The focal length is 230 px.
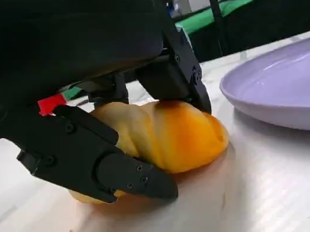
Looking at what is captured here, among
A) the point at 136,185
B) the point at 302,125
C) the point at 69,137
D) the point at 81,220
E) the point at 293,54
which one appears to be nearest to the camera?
the point at 69,137

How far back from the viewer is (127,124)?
13.7cm

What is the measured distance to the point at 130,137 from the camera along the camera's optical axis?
0.451 ft

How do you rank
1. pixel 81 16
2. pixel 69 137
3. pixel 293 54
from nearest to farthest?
1. pixel 81 16
2. pixel 69 137
3. pixel 293 54

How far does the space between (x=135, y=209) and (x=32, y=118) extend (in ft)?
0.322

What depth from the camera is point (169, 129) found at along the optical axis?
0.464 ft

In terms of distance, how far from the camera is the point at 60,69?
6.2 cm

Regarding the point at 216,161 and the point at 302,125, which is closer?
the point at 302,125

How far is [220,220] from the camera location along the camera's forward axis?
4.64 inches

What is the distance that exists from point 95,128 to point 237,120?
152mm

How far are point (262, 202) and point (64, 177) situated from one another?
0.097 metres

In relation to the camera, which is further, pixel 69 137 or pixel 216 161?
pixel 216 161

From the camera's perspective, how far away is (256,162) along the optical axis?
149 millimetres

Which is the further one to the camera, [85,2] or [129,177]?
[129,177]

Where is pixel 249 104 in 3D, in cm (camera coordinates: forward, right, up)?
(16.9, 7.0, 0.8)

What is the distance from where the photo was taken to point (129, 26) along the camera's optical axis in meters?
0.077

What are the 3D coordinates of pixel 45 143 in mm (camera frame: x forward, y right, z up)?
(84, -39, -10)

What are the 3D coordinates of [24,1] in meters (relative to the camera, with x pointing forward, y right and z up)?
(0.056, -0.031, 0.027)

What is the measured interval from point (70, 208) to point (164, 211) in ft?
0.276

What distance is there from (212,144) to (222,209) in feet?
0.138

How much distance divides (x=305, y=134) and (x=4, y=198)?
290 millimetres

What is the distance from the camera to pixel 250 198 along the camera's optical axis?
0.406 feet

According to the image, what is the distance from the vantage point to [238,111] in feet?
0.752
